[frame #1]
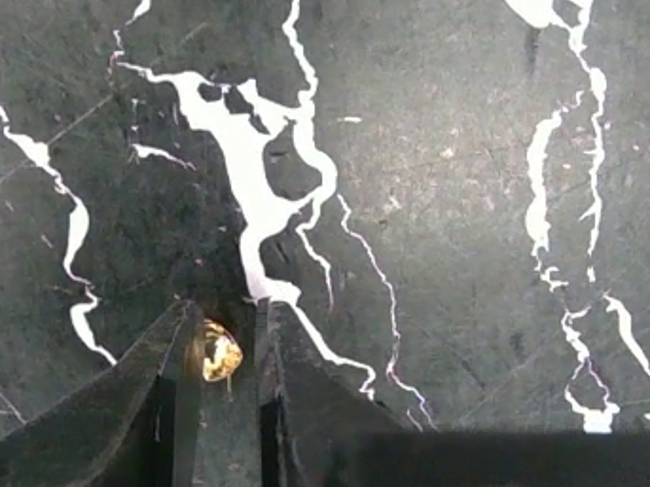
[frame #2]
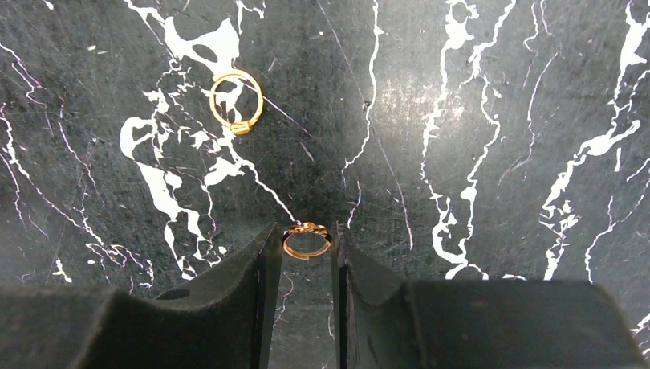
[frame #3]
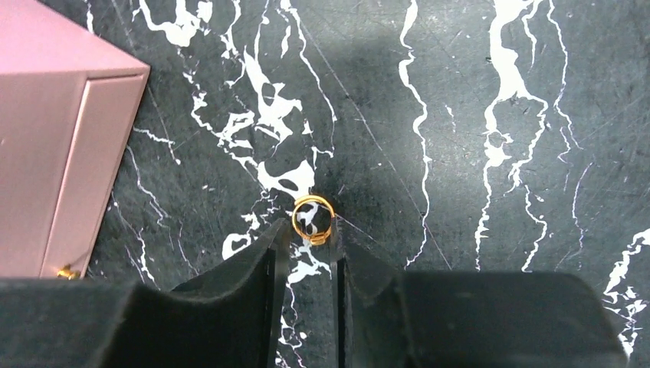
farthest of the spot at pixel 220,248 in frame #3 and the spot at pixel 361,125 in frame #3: the spot at pixel 220,248 in frame #3
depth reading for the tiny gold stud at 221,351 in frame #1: 163 millimeters
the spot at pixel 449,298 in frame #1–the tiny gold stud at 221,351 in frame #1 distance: 46 millimeters
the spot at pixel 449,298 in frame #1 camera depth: 165 millimeters
